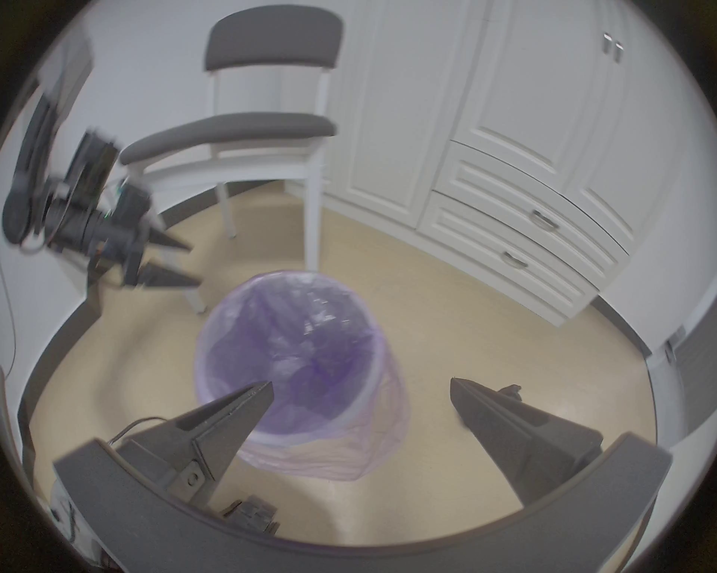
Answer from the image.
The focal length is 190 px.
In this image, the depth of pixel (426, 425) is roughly 362 millimetres.
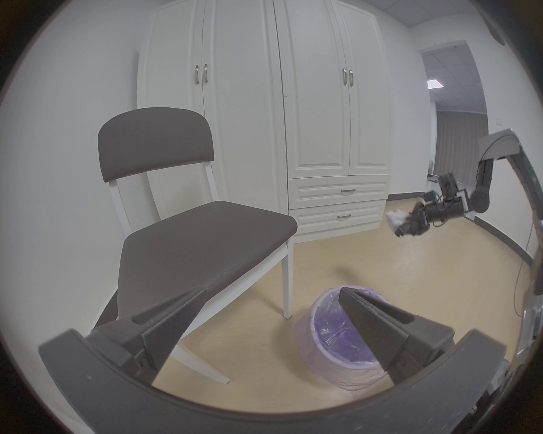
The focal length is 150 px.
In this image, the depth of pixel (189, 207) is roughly 773 millimetres.
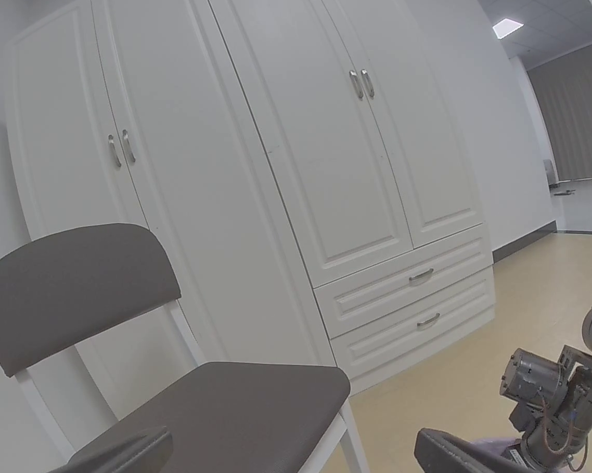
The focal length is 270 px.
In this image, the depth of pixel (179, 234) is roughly 753 millimetres.
